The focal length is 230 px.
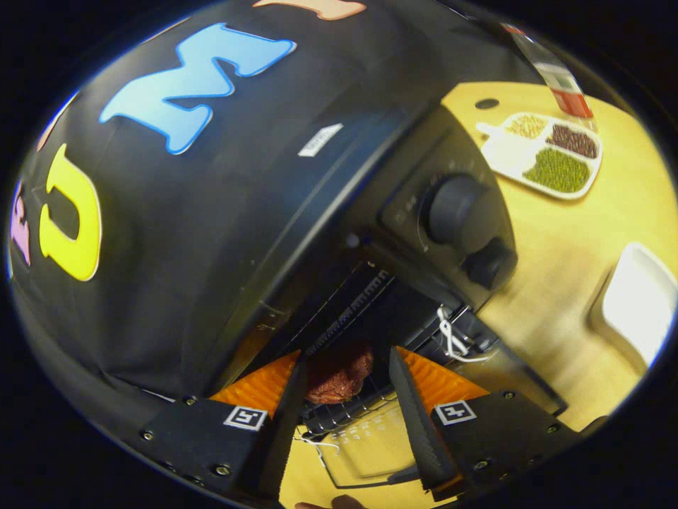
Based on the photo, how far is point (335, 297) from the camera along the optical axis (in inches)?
9.16

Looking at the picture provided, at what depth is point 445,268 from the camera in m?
0.112

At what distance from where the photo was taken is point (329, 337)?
23.9 cm

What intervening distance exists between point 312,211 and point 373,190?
0.94 inches

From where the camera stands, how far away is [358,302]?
0.746 feet

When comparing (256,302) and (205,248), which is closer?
(256,302)

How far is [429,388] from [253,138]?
42.4cm

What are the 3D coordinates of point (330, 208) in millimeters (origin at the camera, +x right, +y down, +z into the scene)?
(-3, -17, 74)

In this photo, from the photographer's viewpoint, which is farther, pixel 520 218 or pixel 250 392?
pixel 520 218

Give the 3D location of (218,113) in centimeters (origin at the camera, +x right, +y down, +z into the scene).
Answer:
(-20.9, -27.9, 27.5)

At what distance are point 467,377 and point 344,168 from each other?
7.34 inches

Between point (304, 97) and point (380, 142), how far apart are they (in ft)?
1.185

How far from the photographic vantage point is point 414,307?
185 millimetres

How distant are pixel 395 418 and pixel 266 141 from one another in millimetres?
474

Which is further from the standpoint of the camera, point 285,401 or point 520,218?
point 520,218

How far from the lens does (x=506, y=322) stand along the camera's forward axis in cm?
15.6

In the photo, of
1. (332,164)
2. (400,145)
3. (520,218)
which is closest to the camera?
(400,145)

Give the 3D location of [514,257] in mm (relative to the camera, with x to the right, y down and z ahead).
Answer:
(114, 2, 115)

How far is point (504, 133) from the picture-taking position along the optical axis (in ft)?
0.658

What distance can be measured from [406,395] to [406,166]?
116mm

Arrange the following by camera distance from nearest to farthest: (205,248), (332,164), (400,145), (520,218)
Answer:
(400,145) → (332,164) → (520,218) → (205,248)

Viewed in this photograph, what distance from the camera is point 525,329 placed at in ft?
0.456

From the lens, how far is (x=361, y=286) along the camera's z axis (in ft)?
0.741
